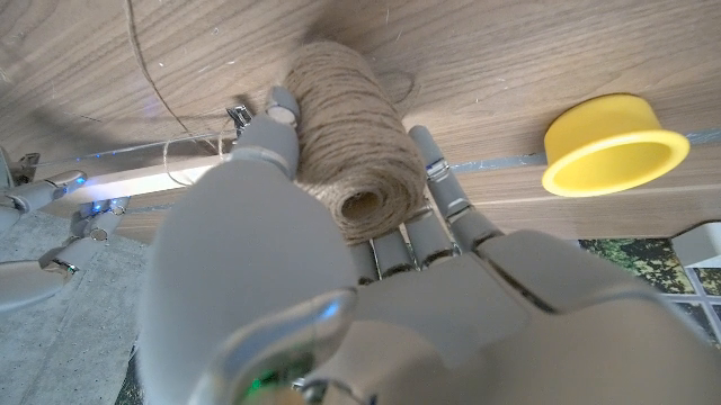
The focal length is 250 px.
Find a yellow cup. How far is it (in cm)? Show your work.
Pixel: (610, 163)
Edge pixels: (594, 99), (624, 189)
Size in pixels = √((624 − 594)² + (189 − 99)²) = 95 px
True size ≈ 8.4 cm
Distance = focal length × true size ÷ size in pixels = 250 × 8.4 ÷ 95 = 22.1 cm
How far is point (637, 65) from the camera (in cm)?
17.9
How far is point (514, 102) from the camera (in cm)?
21.5
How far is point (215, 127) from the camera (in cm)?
28.3
